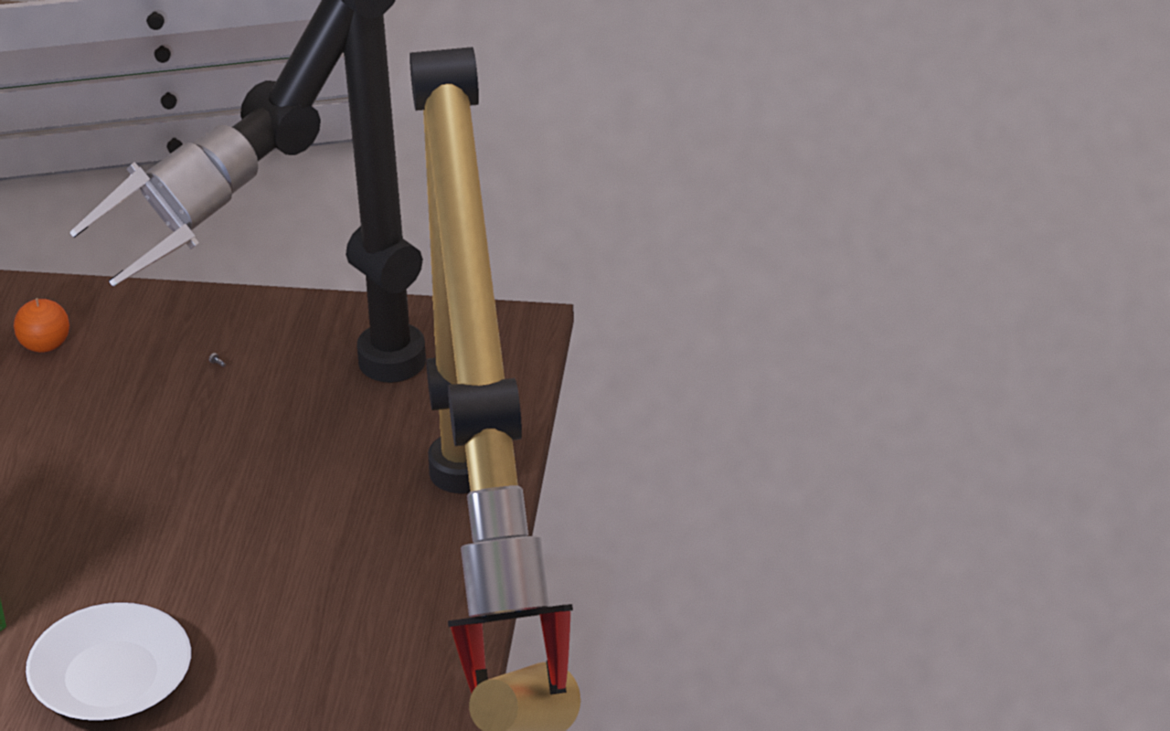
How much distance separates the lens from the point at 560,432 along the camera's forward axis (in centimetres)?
390.3

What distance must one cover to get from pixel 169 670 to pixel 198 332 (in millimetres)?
563

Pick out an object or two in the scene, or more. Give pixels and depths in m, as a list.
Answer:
- plate (108, 661): 2.647 m

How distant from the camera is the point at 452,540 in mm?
2785

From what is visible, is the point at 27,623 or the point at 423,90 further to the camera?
the point at 27,623

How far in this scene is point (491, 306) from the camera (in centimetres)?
238.6

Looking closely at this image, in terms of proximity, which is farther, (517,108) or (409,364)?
(517,108)

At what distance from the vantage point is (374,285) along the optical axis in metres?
2.925

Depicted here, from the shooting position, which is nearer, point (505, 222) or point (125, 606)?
point (125, 606)

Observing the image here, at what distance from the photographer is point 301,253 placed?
4.261 metres

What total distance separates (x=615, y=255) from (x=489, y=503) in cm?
194.8

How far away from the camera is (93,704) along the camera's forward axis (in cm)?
260.1

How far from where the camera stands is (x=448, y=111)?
2.449 meters

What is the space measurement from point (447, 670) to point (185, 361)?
0.596m

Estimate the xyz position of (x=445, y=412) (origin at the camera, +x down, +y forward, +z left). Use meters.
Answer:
(0.050, 2.791, 0.148)

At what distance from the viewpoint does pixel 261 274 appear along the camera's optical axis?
4218 millimetres

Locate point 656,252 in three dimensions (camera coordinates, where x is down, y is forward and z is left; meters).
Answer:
(-0.183, 4.250, -0.116)

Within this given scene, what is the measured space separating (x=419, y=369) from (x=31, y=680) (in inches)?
24.28
